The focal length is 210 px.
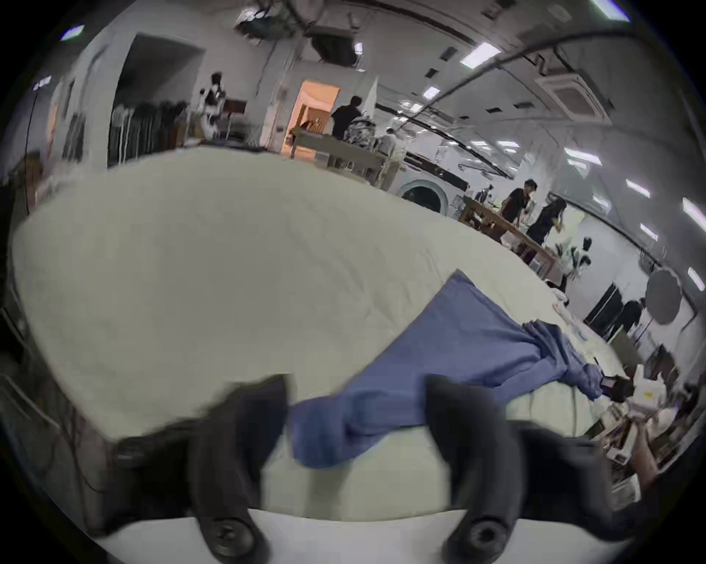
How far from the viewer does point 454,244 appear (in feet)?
2.17

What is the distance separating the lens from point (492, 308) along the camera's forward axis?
1.197 ft

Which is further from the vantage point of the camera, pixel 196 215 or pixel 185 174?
pixel 185 174

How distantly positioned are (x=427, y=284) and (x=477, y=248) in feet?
1.89

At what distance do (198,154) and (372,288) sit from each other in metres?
0.83

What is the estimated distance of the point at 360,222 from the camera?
48.1 centimetres

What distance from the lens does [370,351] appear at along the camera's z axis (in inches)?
8.30

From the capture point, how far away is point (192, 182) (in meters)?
0.36

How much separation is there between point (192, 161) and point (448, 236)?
0.94 meters

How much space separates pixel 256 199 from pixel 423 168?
1.42 m

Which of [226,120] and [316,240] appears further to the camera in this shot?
[226,120]

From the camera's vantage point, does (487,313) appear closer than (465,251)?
Yes

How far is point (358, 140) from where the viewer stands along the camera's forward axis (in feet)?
4.80

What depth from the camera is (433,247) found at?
1.776ft

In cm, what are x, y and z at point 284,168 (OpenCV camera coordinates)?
(-26.4, -43.8, 69.7)

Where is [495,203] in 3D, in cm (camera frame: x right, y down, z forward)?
(459.6, -258.0, 547.6)

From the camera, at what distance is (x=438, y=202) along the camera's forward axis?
1.55 metres

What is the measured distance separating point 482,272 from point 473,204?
1.33m

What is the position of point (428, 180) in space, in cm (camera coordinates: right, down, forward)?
(57.7, -79.2, 142.7)

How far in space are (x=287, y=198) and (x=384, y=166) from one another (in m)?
1.35

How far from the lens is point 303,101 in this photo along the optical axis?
458.1 cm

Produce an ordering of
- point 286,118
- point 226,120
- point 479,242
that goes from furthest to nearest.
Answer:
point 286,118
point 226,120
point 479,242

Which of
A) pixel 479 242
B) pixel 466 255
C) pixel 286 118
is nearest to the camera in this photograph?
pixel 466 255
